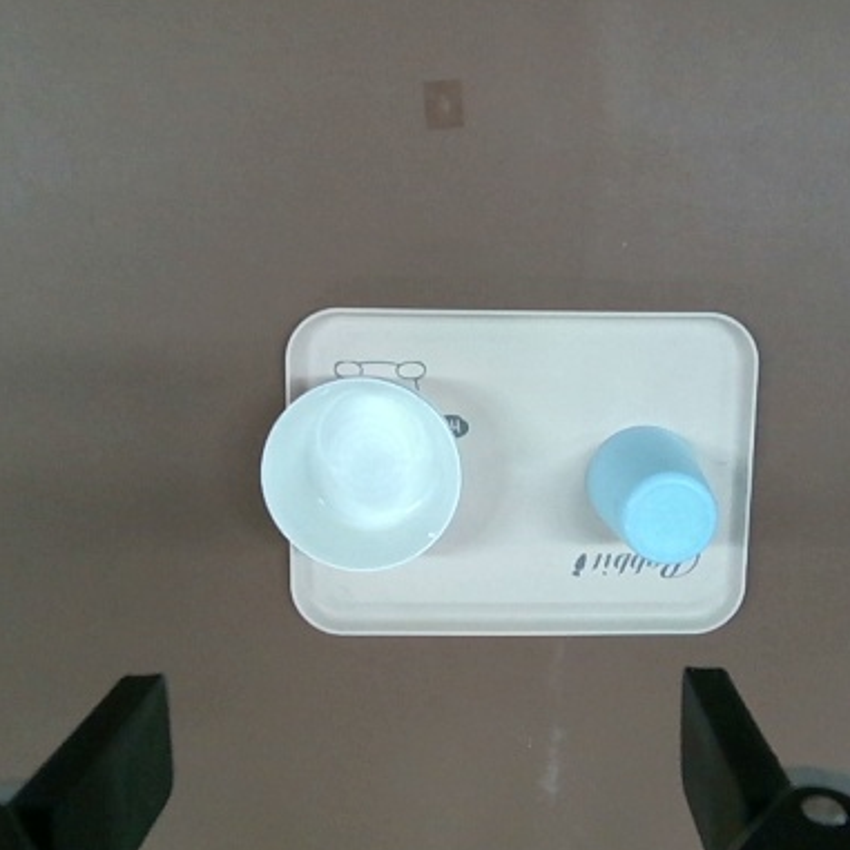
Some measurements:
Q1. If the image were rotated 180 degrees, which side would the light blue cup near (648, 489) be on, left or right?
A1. left

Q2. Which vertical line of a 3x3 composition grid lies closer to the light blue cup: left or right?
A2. right

